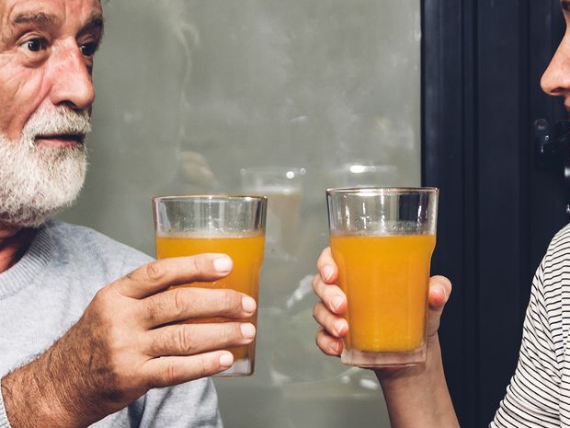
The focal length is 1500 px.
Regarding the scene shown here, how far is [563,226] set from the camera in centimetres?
262

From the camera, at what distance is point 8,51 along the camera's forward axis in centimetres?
218

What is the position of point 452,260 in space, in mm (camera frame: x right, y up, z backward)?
(300, -84, -2673)

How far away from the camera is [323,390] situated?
8.92 feet

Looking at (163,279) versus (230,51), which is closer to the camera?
(163,279)

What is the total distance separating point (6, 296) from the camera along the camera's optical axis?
82.8 inches

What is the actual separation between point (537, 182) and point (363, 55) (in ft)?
1.27

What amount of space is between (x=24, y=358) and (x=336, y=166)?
0.87m

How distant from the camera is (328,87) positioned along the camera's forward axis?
8.96 ft

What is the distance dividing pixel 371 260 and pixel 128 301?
0.82 feet

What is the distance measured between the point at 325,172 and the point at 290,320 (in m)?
0.28

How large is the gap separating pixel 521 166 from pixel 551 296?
56cm

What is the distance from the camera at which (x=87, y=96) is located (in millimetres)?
2197

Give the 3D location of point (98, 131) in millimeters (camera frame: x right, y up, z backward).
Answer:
(-333, 147, -2723)

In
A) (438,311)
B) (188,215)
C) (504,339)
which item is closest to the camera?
(188,215)

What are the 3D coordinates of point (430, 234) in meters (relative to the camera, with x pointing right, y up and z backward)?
(0.15, -0.02, -1.54)

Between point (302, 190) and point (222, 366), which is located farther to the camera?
point (302, 190)

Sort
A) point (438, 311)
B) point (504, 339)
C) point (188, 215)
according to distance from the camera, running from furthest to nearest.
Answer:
1. point (504, 339)
2. point (438, 311)
3. point (188, 215)

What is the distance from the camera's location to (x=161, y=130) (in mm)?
2725

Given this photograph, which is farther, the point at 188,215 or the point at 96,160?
the point at 96,160

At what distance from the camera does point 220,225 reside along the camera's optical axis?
1.46m

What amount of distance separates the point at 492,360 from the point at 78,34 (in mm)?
940

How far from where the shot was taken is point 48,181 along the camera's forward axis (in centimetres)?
215
